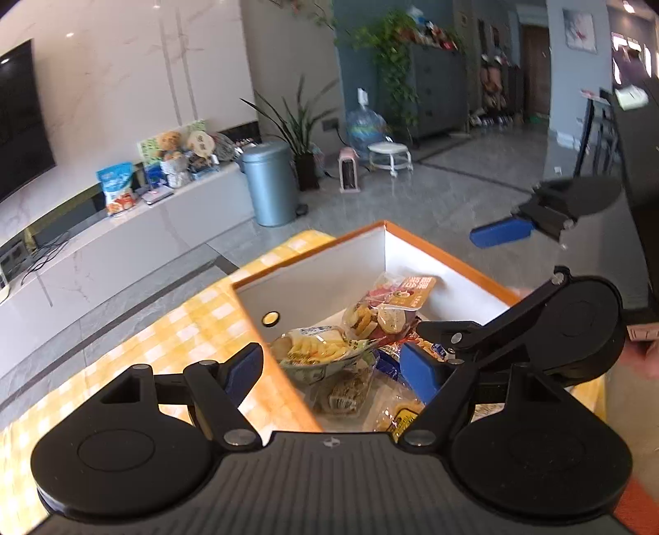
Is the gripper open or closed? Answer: The gripper is open, with its two blue-tipped jaws spread apart.
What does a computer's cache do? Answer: It keeps frequently used data close at hand so it can be fetched faster.
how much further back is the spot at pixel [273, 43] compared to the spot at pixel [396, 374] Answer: ~1.21m
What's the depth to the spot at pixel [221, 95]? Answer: ~1.44m
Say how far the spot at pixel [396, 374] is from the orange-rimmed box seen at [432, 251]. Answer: ~0.14m
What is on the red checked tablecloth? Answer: The checked cloth is yellow and white, not red, and an open box of packaged food is on it.
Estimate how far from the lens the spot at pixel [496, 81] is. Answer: ~3.46m
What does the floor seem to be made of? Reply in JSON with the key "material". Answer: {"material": "polished stone or tile"}
